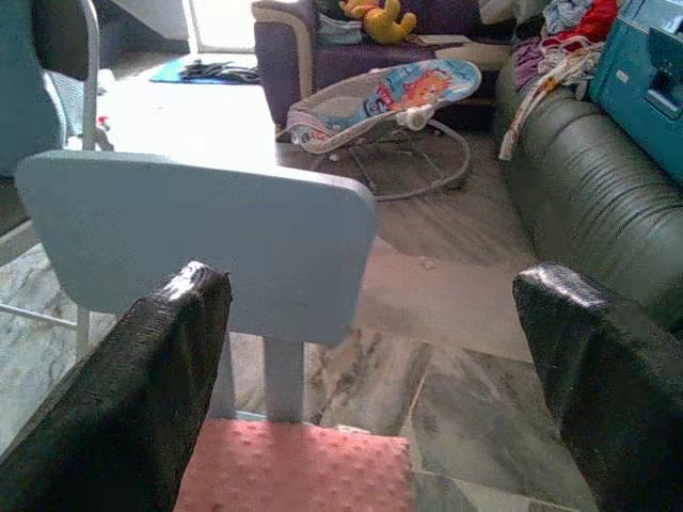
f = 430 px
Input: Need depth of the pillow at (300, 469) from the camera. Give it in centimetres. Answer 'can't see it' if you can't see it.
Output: 43.2 cm
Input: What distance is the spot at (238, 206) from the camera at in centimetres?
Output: 37.1 cm
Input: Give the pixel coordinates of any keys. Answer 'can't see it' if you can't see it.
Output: can't see it
